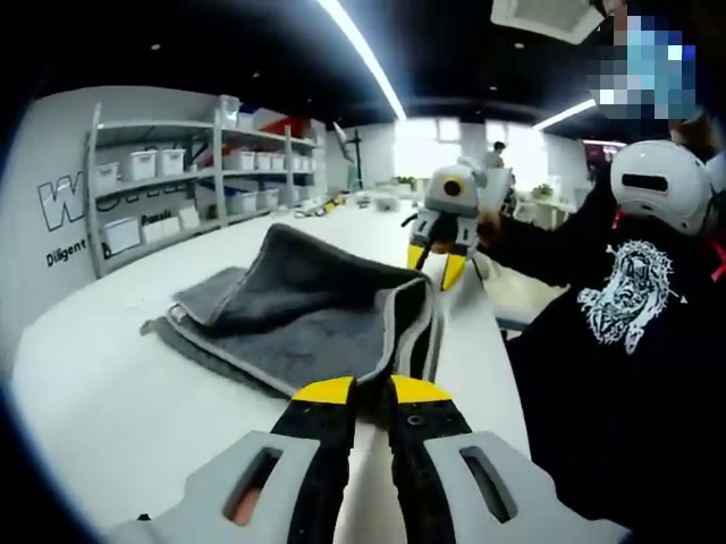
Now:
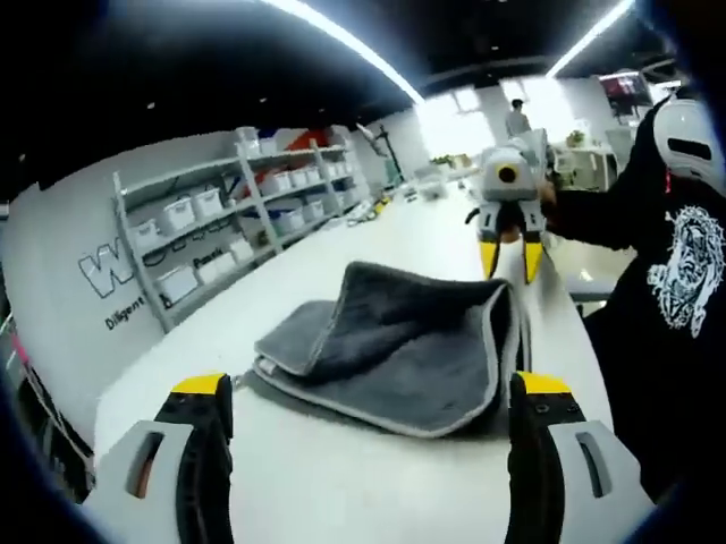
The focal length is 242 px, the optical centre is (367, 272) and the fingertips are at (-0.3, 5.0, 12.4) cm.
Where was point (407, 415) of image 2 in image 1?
[296, 376]
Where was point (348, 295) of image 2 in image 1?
[266, 256]
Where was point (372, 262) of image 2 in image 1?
[295, 228]
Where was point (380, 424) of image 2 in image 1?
[266, 381]
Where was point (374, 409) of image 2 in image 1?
[265, 366]
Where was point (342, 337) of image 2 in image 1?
[251, 294]
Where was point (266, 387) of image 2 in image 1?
[172, 333]
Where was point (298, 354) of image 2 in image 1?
[209, 305]
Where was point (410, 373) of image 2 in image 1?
[307, 338]
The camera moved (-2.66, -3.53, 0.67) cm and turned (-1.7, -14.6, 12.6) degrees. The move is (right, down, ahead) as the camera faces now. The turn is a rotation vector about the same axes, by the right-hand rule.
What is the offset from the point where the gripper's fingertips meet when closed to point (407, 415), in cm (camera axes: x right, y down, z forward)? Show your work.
Match in image 1: (296, 376)
Lens distortion: too large to triangulate
Depth ≈ 16.1 cm
Right of the camera ≈ 3.1 cm
Down from the camera ≈ 11.0 cm
From the fingertips = (right, down, depth) − fingertips = (3.1, 11.0, 16.1) − (-0.3, 5.0, 12.4) = (3.4, 6.0, 3.7) cm
Between the fingers? no
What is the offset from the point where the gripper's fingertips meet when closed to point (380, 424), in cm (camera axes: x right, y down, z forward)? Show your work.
Match in image 1: (266, 381)
Lens distortion: too large to triangulate
Depth ≈ 16.7 cm
Right of the camera ≈ 1.0 cm
Down from the camera ≈ 12.3 cm
From the fingertips = (right, down, depth) − fingertips = (1.0, 12.3, 16.7) − (-0.3, 5.0, 12.4) = (1.3, 7.3, 4.3) cm
Between the fingers? no
